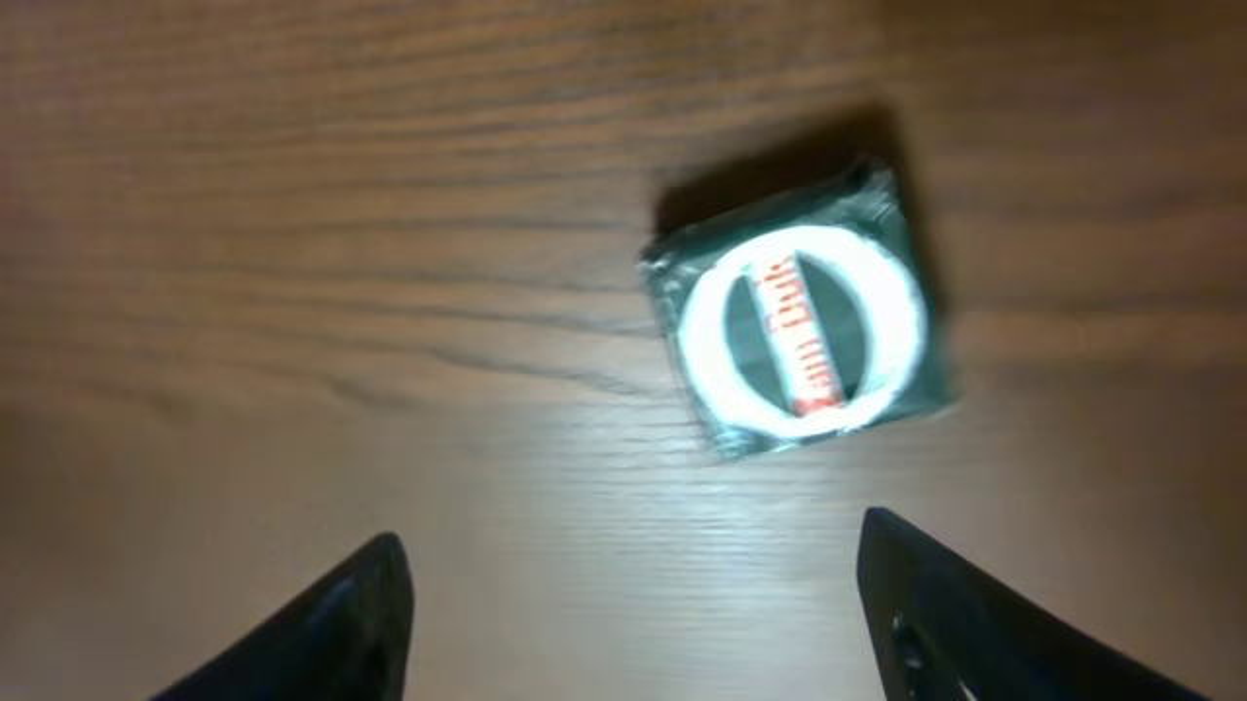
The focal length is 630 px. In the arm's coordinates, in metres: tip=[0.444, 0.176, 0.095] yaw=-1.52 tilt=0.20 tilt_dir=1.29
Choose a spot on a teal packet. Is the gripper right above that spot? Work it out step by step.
Teal packet: at (790, 295)
Spot straight below the gripper: (677, 369)
Error right in the picture ~ 0.027 m
Error up in the picture ~ 0.023 m
Picture right, in the arm's axes = (cos(yaw), sin(yaw)) = (cos(-1.52), sin(-1.52)) = (0.051, -0.999)
Picture up, in the arm's axes = (-sin(yaw), cos(yaw)) = (0.999, 0.051)
Move = error right * picture right + error up * picture up = 0.027 * (0.051, -0.999) + 0.023 * (0.999, 0.051) = (0.024, -0.026) m
Target = tip + move = (0.444, 0.176) + (0.024, -0.026) = (0.468, 0.150) m
Length of the move = sqrt(0.024**2 + (-0.026)**2) = 0.035 m
Lined up (within 0.02 m)? 0.035 >= 0.02, so no
